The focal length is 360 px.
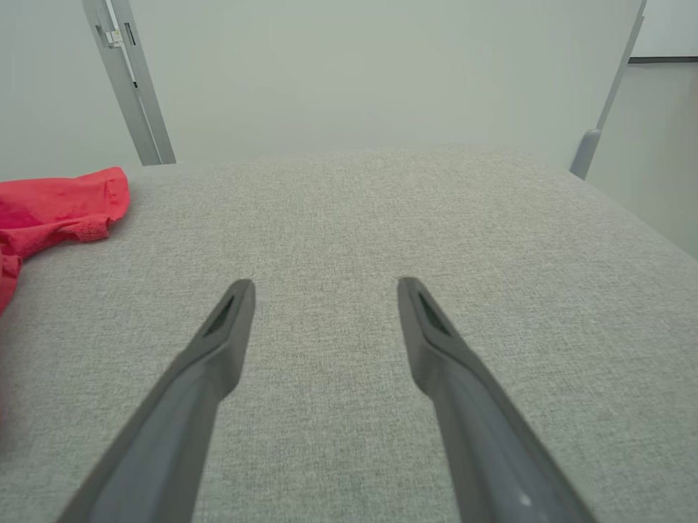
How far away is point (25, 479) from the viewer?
14.5cm

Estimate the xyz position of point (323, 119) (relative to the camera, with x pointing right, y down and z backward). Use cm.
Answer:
(-5.4, -29.6, -74.9)

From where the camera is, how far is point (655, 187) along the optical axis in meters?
1.584

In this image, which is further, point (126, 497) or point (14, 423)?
point (14, 423)

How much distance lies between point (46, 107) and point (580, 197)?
2.909ft

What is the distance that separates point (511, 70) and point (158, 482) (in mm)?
903

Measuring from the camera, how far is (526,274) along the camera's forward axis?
0.259 m

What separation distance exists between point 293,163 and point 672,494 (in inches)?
15.32

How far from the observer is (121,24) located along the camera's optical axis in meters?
0.581

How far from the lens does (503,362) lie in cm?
20.3

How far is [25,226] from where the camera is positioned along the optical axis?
0.878ft

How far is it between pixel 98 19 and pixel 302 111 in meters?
0.394

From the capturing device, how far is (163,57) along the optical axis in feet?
2.049

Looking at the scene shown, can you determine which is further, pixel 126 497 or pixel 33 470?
pixel 33 470

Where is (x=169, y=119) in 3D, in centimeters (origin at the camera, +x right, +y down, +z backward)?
(-36.2, -28.8, -69.1)

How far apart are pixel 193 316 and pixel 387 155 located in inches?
11.97

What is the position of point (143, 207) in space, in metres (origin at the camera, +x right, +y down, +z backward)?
(-0.191, -0.050, -0.316)

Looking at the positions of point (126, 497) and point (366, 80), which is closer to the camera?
point (126, 497)

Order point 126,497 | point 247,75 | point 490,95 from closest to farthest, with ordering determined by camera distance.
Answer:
1. point 126,497
2. point 247,75
3. point 490,95

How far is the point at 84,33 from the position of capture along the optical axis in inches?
22.69

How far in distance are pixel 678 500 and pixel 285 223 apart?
274 mm

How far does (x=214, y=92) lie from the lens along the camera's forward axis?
2.222 feet

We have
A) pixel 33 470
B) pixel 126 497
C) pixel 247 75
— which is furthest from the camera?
pixel 247 75
